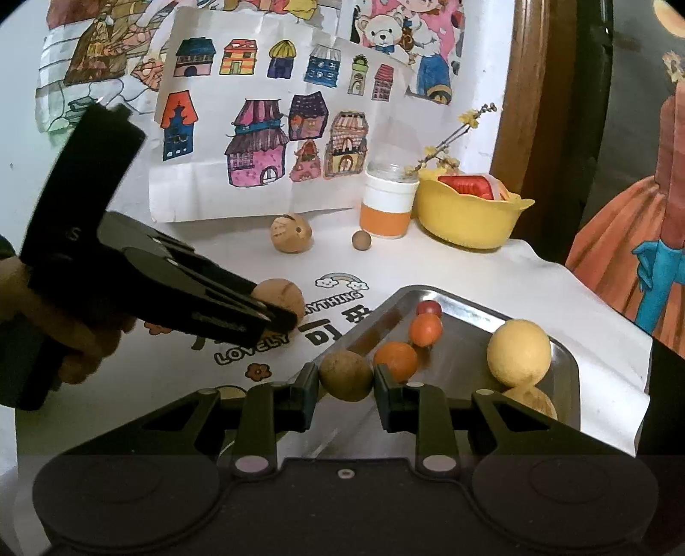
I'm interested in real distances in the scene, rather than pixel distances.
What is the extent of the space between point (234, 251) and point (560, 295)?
1.533ft

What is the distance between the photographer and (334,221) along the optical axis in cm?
49.0

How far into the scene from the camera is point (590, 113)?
0.50 metres

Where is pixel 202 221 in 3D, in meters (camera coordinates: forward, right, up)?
(0.363, -0.178, 0.091)

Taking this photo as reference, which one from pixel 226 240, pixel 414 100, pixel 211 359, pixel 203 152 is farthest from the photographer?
pixel 414 100

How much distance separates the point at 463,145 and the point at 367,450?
2.060ft

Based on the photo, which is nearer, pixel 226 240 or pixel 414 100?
pixel 226 240

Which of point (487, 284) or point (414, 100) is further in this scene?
point (414, 100)

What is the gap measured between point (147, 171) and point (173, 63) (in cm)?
12.8

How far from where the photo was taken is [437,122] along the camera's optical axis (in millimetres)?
517

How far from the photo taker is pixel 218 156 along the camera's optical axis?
332mm

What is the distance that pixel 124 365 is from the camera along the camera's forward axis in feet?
0.66

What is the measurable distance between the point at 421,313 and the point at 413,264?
135mm

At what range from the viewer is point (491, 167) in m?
0.57

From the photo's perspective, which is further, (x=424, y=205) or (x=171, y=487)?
(x=424, y=205)

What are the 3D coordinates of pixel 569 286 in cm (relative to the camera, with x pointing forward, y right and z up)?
(43.9, 37.1, 1.4)

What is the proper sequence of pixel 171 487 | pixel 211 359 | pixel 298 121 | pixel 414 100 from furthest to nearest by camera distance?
pixel 414 100 → pixel 298 121 → pixel 211 359 → pixel 171 487

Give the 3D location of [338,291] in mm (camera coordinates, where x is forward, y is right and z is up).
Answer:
(341, -8, 4)

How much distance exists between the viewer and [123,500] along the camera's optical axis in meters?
0.04

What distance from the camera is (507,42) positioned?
43.3 cm

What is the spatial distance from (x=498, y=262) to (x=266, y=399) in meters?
0.48

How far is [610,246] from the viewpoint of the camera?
0.57m

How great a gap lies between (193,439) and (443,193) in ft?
1.49
